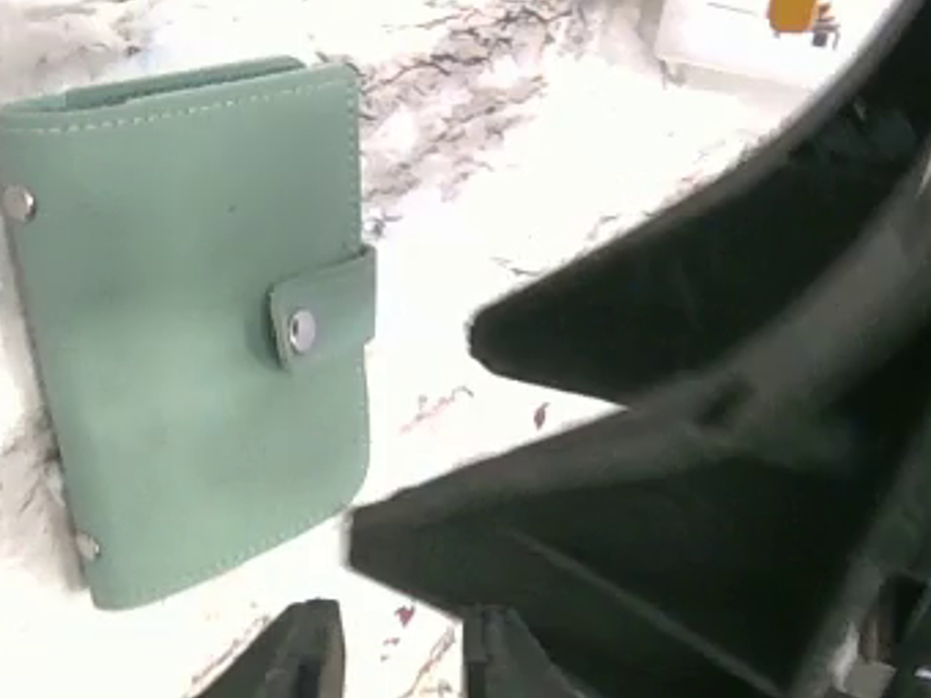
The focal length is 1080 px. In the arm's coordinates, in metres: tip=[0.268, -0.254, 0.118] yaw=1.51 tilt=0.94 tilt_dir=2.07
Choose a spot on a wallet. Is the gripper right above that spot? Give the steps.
Wallet: pixel (182, 206)
Spot straight below the gripper: (10, 441)
Error right in the picture ≈ 0.033 m
Error up in the picture ≈ 0.043 m
Picture right, in the arm's axes = (cos(yaw), sin(yaw)) = (cos(1.51), sin(1.51)) = (0.061, 0.998)
Picture up, in the arm's axes = (-sin(yaw), cos(yaw)) = (-0.998, 0.061)
Move = error right × picture right + error up × picture up = 0.033 × (0.061, 0.998) + 0.043 × (-0.998, 0.061) = (-0.041, 0.036) m
Target = tip + move = (0.268, -0.254) + (-0.041, 0.036) = (0.227, -0.218) m
Distance to move = √((-0.041)² + 0.036²) = 0.055 m
Lined up (within 0.02 m)? 0.055 ≥ 0.02, so no
